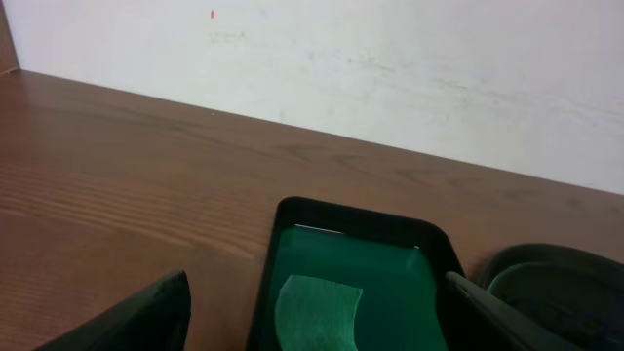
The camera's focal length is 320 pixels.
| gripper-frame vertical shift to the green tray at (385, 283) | 166 mm down |
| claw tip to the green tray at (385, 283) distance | 248 mm |
